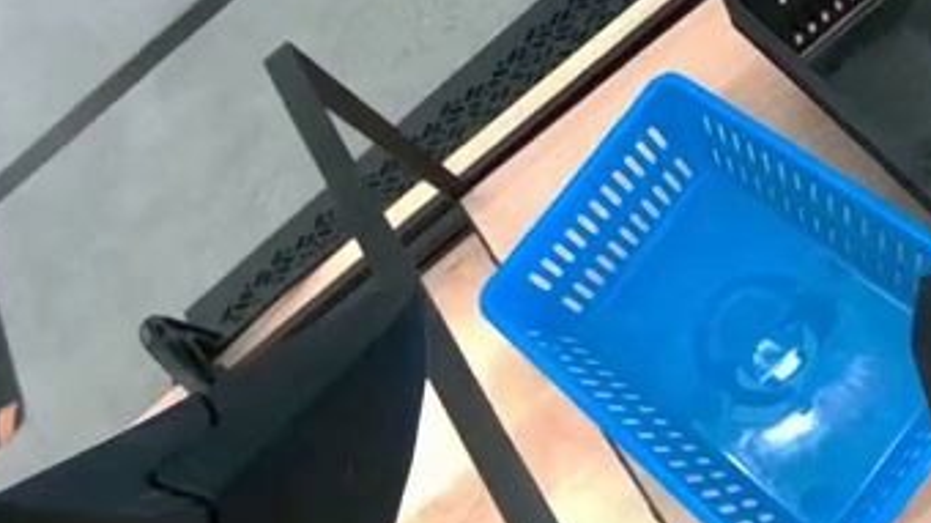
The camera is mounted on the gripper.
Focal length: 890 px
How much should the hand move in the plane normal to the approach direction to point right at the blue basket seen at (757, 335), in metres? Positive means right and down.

0.055, 0.124

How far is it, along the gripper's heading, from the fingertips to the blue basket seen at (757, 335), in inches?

8.1

